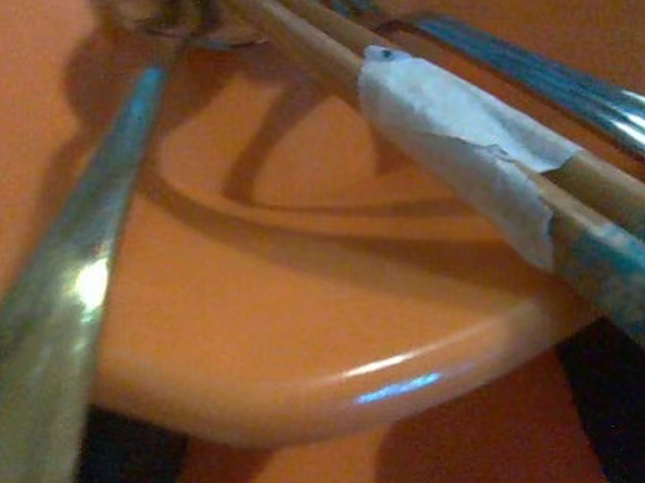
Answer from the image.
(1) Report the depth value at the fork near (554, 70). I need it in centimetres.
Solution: 8.5 cm
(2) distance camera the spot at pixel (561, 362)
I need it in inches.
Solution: 3.1 in
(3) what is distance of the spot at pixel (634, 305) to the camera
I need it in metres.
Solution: 0.054 m
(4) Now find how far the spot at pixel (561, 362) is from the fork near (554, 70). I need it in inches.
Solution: 1.9 in
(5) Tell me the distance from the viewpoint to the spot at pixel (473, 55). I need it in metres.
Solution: 0.101 m
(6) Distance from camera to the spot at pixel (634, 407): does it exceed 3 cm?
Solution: yep
